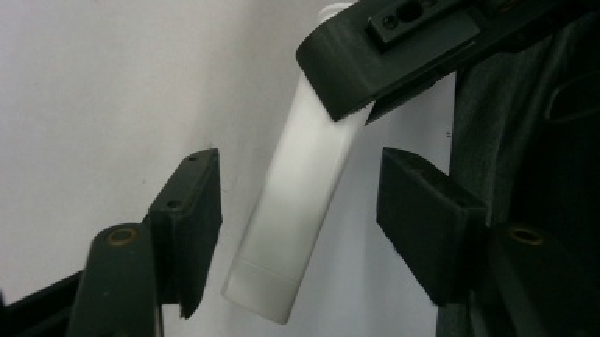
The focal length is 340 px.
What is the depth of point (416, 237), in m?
0.080
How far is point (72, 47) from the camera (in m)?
0.159
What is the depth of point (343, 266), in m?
0.155
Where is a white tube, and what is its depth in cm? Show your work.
Position in the image: (268, 266)
Endpoints: (250, 309), (327, 113)
Size in pixels = sqrt((327 - 250)**2 + (309 - 113)**2) = 211 px
Actual size ~ 5.5 cm
Distance from the camera = focal length * actual size / size in pixels = 340 * 5.5 / 211 = 8.9 cm
